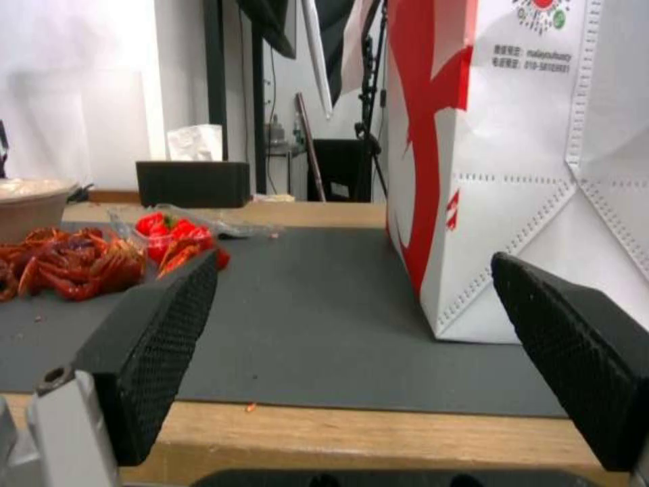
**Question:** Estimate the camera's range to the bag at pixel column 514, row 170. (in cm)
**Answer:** 23.3 cm

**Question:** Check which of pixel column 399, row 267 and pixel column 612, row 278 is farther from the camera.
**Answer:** pixel column 399, row 267

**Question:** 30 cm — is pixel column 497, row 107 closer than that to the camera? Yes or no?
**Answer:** yes

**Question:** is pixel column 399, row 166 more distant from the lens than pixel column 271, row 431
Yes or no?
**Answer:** yes

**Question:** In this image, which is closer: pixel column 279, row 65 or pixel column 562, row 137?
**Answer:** pixel column 562, row 137

